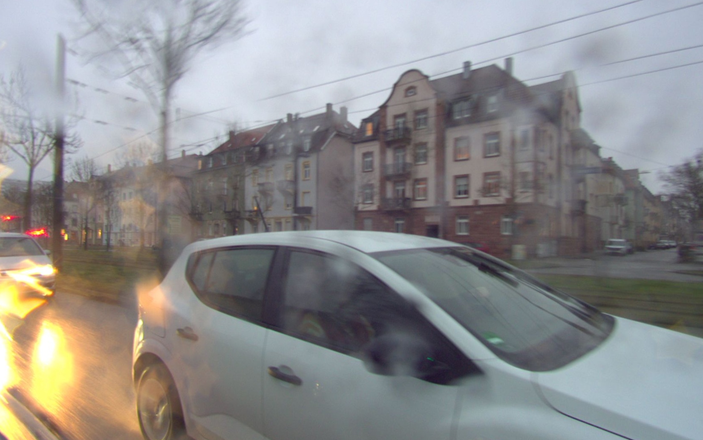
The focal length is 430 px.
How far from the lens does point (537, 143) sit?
35.6 meters

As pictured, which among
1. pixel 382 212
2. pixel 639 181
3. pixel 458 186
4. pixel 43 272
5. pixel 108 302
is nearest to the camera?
pixel 108 302

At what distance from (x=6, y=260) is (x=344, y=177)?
45.7 meters

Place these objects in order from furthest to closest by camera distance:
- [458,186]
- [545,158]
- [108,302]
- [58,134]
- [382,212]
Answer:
1. [382,212]
2. [458,186]
3. [545,158]
4. [58,134]
5. [108,302]

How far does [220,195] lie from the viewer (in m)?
63.8

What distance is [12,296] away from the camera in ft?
32.1

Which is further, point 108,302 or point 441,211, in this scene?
point 441,211

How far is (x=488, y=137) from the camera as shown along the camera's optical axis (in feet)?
126

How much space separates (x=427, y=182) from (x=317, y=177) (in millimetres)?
14941

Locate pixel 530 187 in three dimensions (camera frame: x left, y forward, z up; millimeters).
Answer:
(-12225, 29640, 2171)

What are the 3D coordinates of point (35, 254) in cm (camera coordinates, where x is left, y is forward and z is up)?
(825, 1073, -87)

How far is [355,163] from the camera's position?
47.6 meters

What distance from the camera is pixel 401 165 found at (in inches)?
1720

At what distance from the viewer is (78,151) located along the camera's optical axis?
2044cm

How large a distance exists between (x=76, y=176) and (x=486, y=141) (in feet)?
134

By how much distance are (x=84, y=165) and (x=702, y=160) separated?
53.4 m

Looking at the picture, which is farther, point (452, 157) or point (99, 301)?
point (452, 157)

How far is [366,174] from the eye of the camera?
46659mm

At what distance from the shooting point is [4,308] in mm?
9545

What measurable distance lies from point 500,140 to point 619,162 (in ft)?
85.3

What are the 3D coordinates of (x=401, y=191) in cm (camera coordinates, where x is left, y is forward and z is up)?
(-512, 4368, 277)

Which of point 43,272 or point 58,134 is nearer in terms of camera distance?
point 43,272

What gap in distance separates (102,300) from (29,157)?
1319 cm
